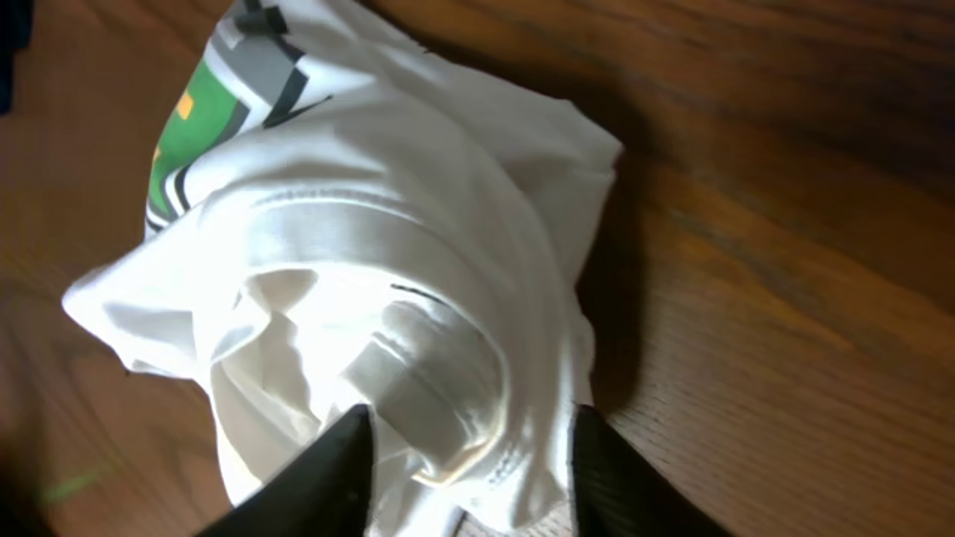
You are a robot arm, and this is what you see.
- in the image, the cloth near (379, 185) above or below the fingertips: Above.
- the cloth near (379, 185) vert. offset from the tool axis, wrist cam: Up: 41 mm.
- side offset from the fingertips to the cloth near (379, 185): Left: 22 mm.
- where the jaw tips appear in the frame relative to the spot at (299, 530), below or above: Above.
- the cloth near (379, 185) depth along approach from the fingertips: 40 mm.
